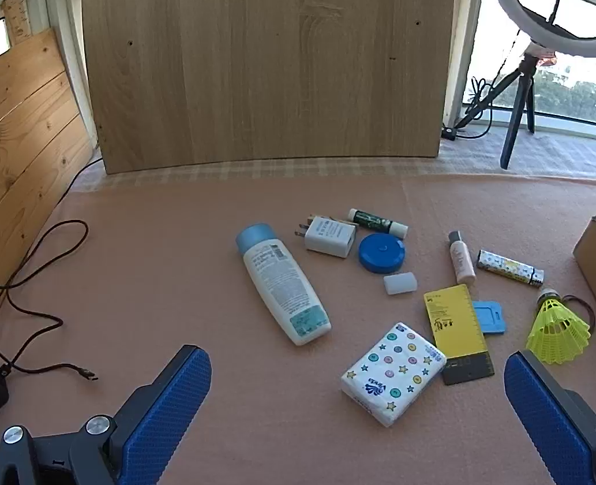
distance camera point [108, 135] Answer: about 20.0 in
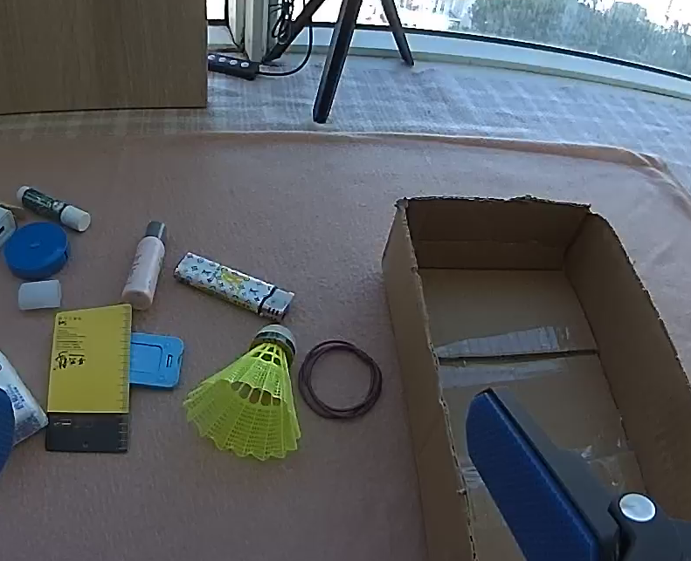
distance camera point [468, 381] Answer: about 13.4 in
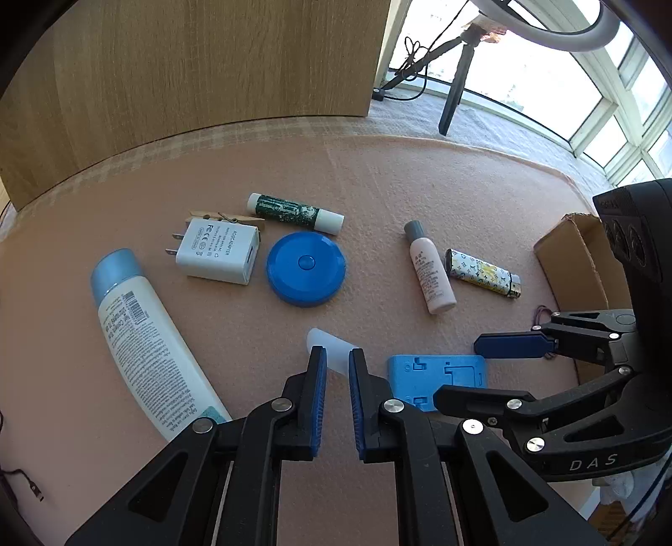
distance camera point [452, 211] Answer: about 8.8 in
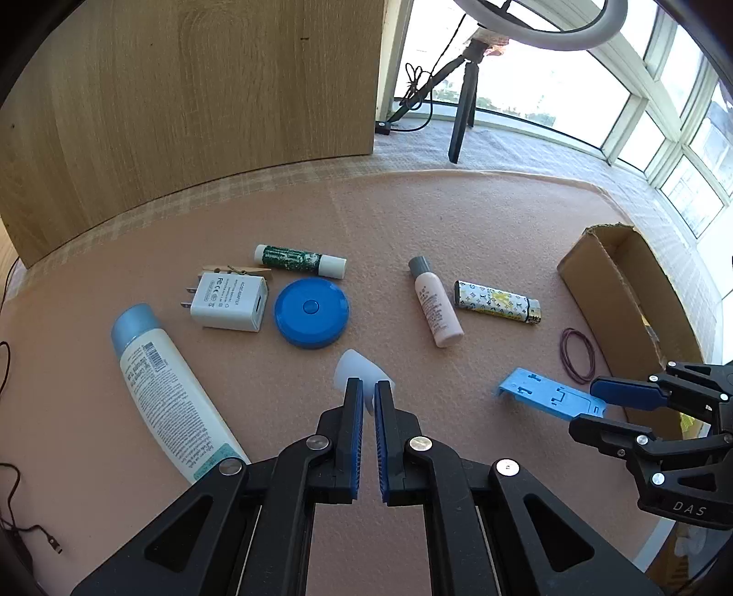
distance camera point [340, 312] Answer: about 7.2 in
